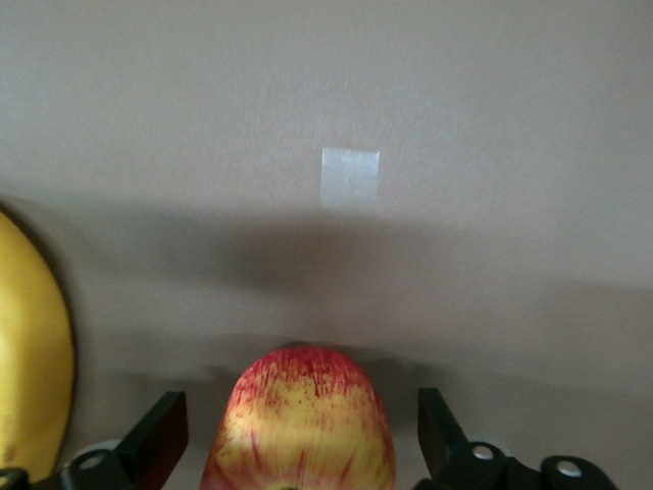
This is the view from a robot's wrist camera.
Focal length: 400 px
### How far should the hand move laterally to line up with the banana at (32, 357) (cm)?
10.1 cm left.

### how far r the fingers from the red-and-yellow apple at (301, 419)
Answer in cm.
4.5 cm.

